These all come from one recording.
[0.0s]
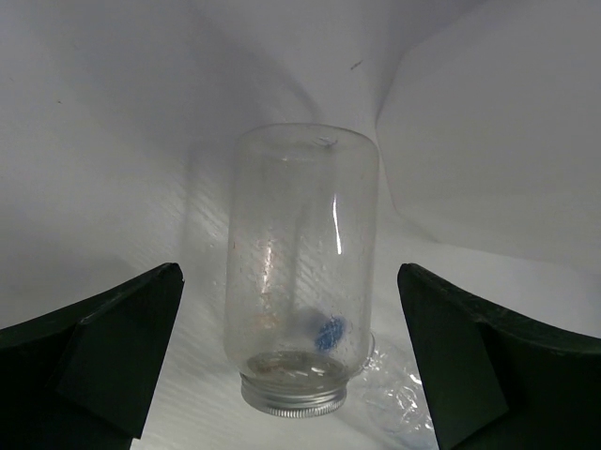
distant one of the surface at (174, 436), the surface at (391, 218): surface at (391, 218)
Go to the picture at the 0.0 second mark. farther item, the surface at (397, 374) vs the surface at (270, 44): surface at (397, 374)
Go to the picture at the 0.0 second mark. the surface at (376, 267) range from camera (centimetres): 26.2
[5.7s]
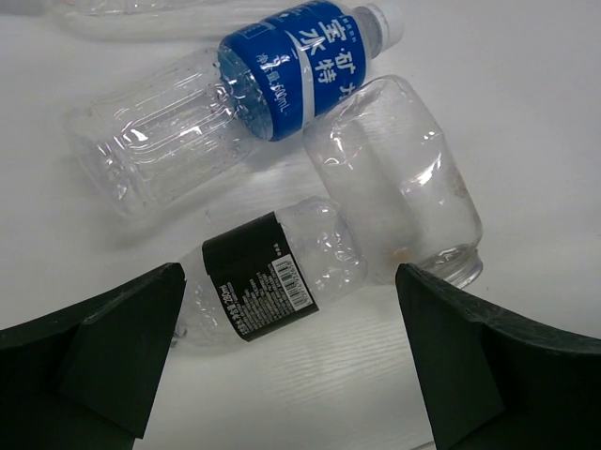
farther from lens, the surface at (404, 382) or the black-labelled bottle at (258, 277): surface at (404, 382)
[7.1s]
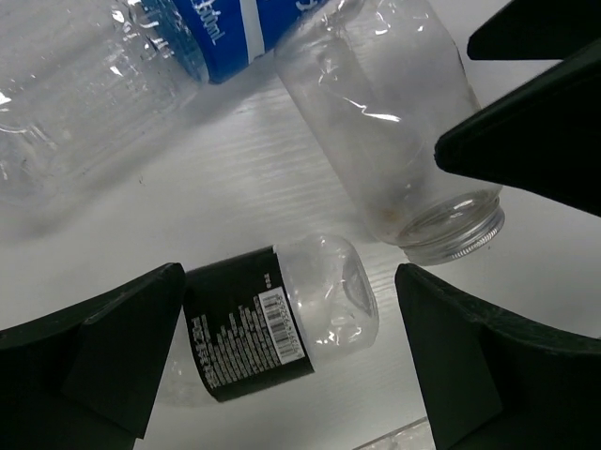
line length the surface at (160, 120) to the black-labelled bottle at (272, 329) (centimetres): 12.2
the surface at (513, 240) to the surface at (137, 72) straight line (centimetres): 25.0
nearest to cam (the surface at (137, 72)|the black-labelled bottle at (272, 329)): black-labelled bottle at (272, 329)
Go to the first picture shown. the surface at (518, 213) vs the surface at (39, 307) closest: surface at (39, 307)
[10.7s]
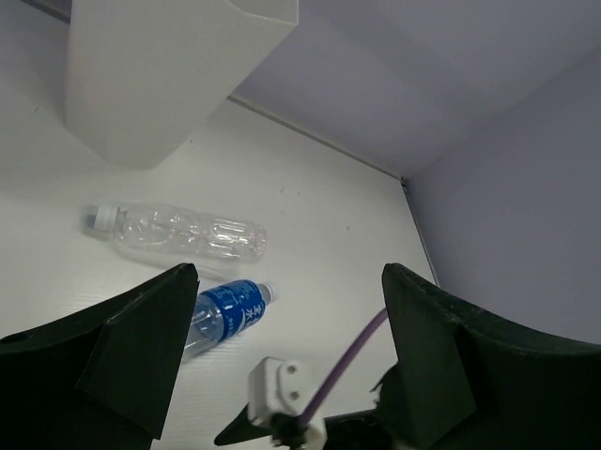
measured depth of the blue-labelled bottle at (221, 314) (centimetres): 42.3
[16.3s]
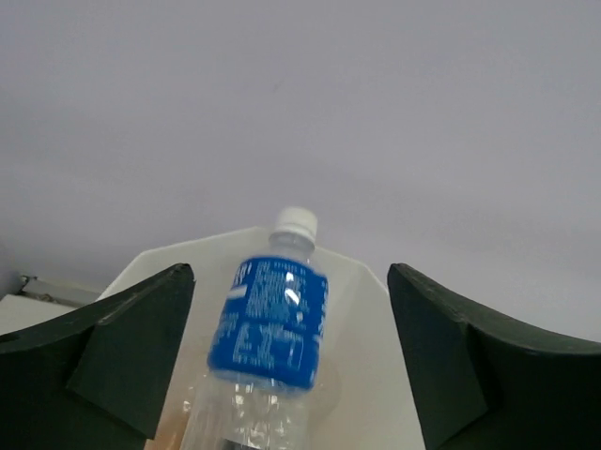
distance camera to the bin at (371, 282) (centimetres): 26.9
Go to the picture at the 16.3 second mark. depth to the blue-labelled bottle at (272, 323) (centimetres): 20.2
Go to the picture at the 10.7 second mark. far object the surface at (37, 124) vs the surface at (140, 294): surface at (37, 124)
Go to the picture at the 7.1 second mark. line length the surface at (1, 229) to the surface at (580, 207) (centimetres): 24.0
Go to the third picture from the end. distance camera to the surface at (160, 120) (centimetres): 18.8
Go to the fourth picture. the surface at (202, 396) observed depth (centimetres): 42.3
